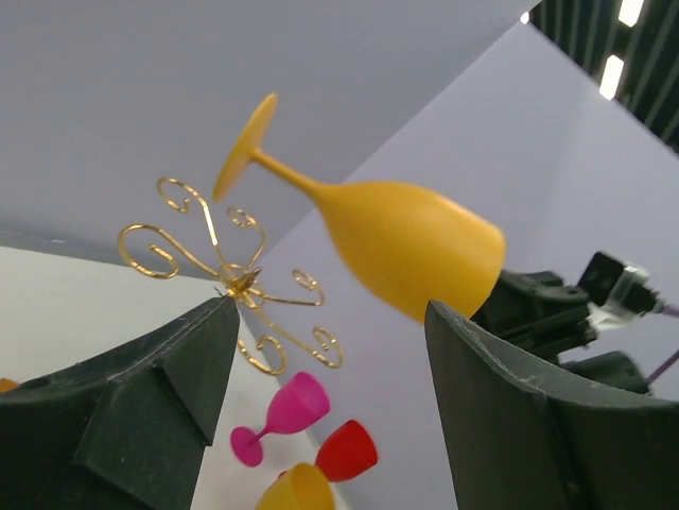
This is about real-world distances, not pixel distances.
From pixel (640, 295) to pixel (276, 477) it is 648 millimetres.
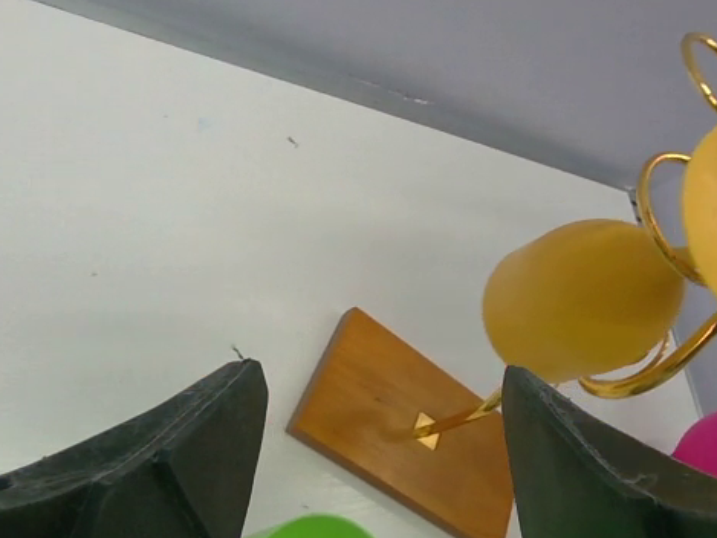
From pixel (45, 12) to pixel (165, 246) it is 211 millimetres.
